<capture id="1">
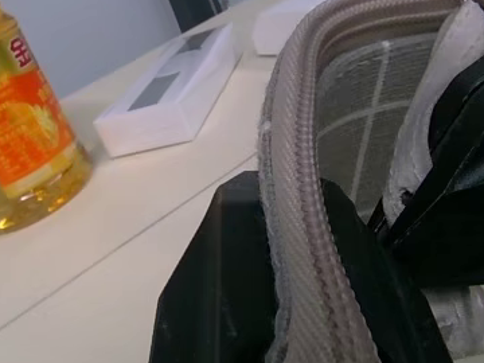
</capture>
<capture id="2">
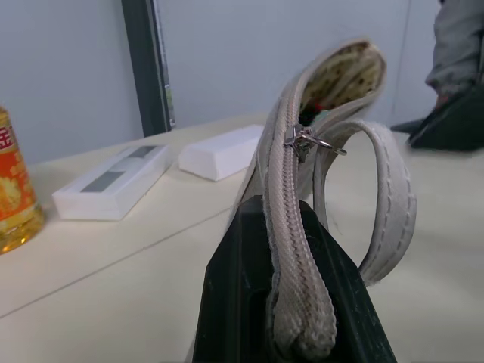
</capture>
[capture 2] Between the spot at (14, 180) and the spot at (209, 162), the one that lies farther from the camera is the spot at (209, 162).
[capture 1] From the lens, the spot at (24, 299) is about 28.4 centimeters away.
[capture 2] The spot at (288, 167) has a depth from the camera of 7.0 centimeters.
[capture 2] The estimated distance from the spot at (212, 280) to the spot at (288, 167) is 3.0 centimeters.
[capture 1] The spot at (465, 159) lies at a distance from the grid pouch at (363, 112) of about 3.6 centimeters.
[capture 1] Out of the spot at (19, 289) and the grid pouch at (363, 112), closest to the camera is the grid pouch at (363, 112).
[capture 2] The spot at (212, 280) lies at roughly 6.0 centimeters from the camera.
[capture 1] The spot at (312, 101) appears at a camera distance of 7.8 centimeters.
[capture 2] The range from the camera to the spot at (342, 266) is 6.0 centimeters.
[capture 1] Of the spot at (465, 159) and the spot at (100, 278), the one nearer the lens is the spot at (465, 159).
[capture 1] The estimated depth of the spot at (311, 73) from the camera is 8.1 centimeters.
